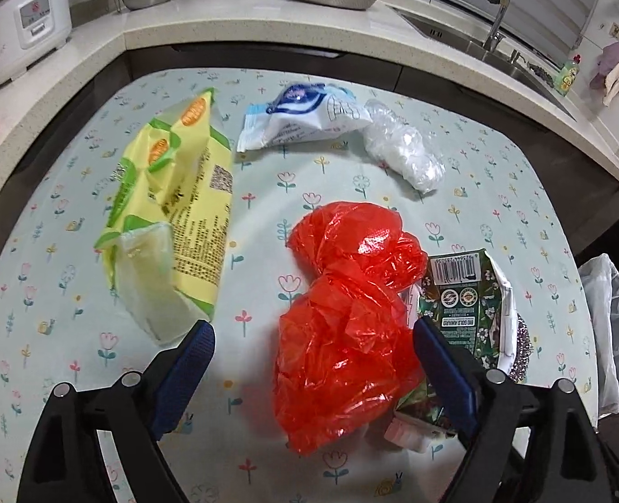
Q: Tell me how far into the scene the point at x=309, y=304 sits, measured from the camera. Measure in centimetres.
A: 13.6 centimetres.
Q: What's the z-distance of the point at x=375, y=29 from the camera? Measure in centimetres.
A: 35.9 centimetres.
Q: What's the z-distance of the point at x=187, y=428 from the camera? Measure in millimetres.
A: 132 millimetres.
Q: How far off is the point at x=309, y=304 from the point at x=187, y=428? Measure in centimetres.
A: 10.9 centimetres.
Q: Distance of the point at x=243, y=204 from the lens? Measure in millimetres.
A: 217 millimetres.
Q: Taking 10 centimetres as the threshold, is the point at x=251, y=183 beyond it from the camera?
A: Yes.
